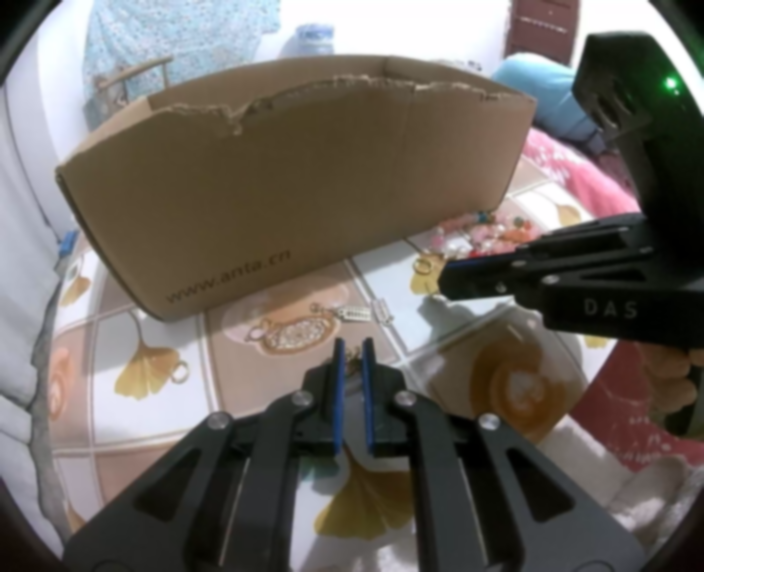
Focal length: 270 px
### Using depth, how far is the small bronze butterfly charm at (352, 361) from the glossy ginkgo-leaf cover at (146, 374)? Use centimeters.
Approximately 12.5cm

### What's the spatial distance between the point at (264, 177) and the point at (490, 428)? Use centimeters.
Approximately 12.7cm

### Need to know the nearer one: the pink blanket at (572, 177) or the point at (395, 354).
The point at (395, 354)

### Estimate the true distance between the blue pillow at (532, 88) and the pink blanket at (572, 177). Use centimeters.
Approximately 23.1cm

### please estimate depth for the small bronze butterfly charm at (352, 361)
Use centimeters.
Approximately 13.3cm

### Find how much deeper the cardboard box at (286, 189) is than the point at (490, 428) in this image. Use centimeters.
Approximately 5.5cm

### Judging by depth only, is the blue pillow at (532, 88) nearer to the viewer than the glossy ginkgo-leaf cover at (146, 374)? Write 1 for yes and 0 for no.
0

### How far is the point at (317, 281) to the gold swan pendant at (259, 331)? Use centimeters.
Approximately 4.8cm

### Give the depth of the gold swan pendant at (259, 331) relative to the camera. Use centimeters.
Approximately 14.5cm

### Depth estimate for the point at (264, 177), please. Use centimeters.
Approximately 10.8cm

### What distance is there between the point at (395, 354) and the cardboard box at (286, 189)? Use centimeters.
Approximately 10.0cm

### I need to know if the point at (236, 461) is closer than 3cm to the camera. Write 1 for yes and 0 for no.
0

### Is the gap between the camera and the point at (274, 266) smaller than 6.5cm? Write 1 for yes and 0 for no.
0

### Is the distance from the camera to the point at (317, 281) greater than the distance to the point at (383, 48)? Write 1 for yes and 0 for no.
0

